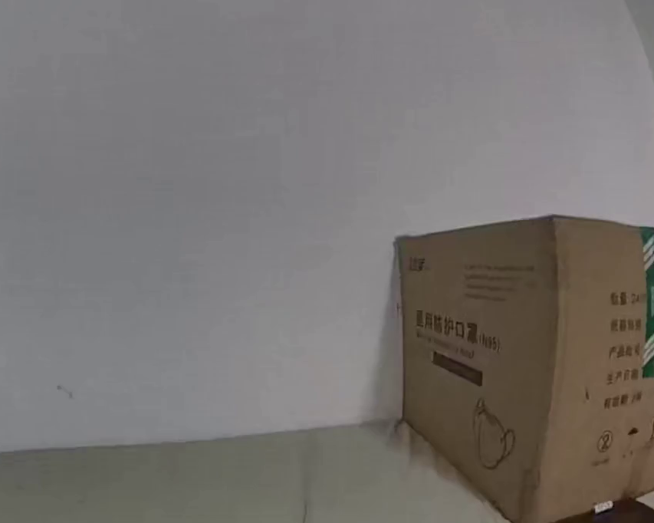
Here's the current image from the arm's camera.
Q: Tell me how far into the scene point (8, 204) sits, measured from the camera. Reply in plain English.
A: Along the camera's viewing axis, point (8, 204) is 95.3 centimeters out.
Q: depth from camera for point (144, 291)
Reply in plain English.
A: Relative to the camera, point (144, 291) sits at a depth of 104.3 centimeters.
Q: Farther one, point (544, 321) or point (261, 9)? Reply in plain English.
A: Of point (544, 321) and point (261, 9), the more remote from the camera is point (261, 9).
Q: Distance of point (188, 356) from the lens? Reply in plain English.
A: The camera sees point (188, 356) at a depth of 106.5 centimeters.
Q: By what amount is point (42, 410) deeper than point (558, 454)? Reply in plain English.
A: The front-to-back separation from point (558, 454) back to point (42, 410) is 32.4 centimeters.
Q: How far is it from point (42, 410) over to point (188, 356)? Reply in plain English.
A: Taking depth into account, point (42, 410) and point (188, 356) are 44.8 centimeters apart.
